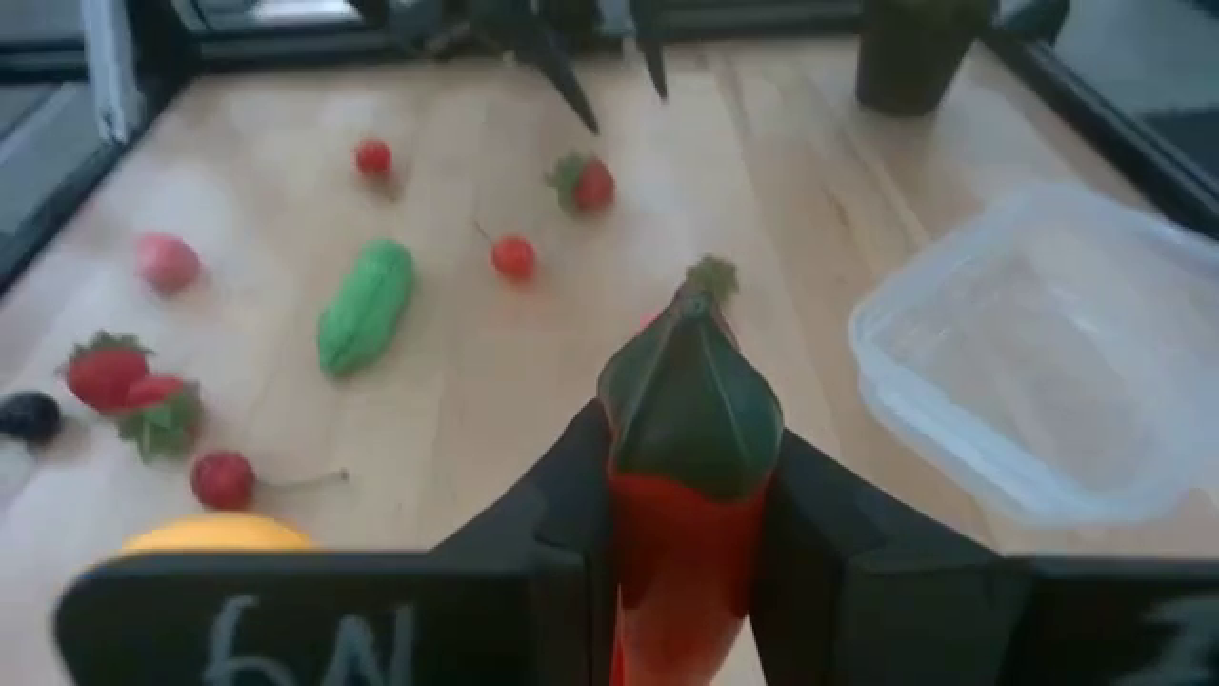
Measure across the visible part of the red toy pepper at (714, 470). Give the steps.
Real size ≈ 2.1 cm
Edges: (610, 476), (772, 468)
Apparent size = √((772 - 610)² + (476 - 468)²) = 162 px
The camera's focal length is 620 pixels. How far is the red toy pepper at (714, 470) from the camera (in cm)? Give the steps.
Depth = focal length × real size / apparent size = 620 × 2.1 / 162 = 8.0 cm
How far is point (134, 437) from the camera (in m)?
0.28
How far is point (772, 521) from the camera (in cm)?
7.7
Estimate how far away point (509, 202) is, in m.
0.41
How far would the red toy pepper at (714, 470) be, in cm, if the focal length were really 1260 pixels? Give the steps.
Depth = focal length × real size / apparent size = 1260 × 2.1 / 162 = 16.3 cm
